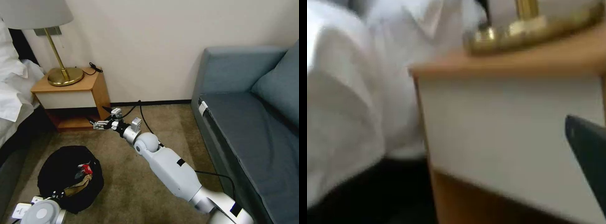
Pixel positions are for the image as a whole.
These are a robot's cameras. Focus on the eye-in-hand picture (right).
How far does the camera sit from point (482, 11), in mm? ~929 mm
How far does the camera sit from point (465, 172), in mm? ~618 mm
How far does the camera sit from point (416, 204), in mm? ~942 mm
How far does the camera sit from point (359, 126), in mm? ~614 mm
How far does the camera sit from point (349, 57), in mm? ~542 mm
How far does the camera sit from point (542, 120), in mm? ~461 mm
